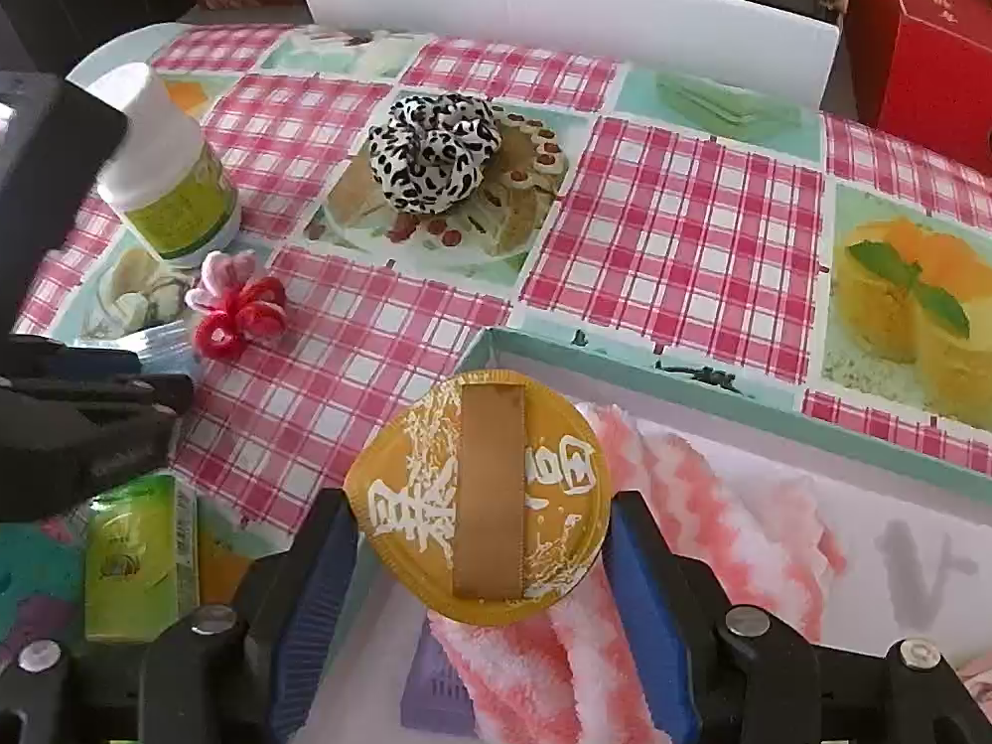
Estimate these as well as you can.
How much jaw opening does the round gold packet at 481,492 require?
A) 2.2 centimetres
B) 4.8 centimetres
B)
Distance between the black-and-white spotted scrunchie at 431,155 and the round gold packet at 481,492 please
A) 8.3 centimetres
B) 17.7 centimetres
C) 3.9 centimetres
B)
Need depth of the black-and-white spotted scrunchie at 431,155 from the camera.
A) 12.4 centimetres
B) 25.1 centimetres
B)
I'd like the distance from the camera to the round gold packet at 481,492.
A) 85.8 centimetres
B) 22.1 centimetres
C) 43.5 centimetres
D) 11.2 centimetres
D)
